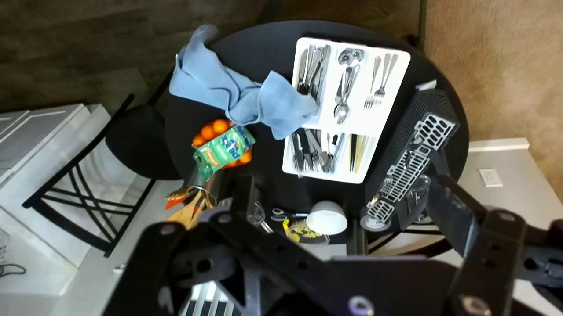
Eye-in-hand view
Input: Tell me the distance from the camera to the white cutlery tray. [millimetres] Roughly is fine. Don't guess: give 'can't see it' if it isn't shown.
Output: 1083
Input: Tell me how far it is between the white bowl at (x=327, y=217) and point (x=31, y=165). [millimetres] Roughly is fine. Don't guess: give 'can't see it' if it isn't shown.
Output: 1409
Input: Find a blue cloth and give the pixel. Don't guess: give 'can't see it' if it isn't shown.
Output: (x=246, y=96)
